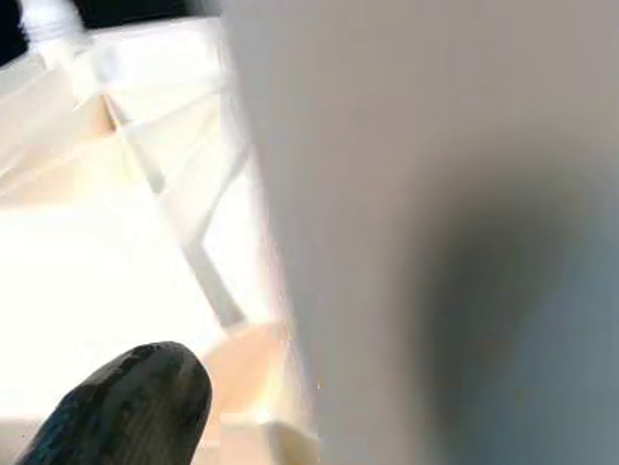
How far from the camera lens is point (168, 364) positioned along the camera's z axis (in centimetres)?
8.4

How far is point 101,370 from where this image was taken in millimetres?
83

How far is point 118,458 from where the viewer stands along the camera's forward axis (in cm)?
6.7

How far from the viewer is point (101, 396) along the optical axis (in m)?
0.072

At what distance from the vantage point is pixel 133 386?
75 millimetres

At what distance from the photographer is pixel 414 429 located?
0.060m
